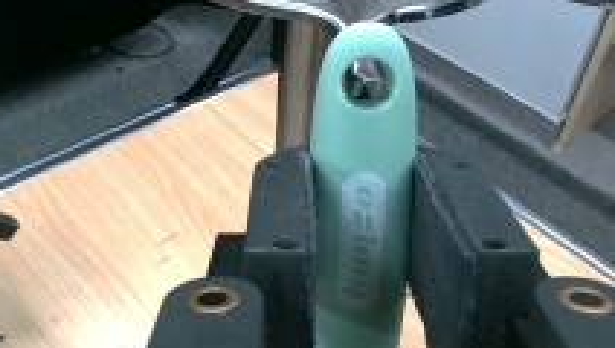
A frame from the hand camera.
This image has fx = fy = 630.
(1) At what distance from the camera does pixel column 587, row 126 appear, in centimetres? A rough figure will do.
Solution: The depth is 172 centimetres.
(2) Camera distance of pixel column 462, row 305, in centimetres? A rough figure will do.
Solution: About 8 centimetres from the camera.
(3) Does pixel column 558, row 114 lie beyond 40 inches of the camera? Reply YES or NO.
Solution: YES
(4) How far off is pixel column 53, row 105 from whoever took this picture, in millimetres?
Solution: Around 1713 millimetres.
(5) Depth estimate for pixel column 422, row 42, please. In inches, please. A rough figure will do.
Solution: Depth: 74 inches.
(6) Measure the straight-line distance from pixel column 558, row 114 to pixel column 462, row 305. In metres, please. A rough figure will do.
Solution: I get 1.68 metres.
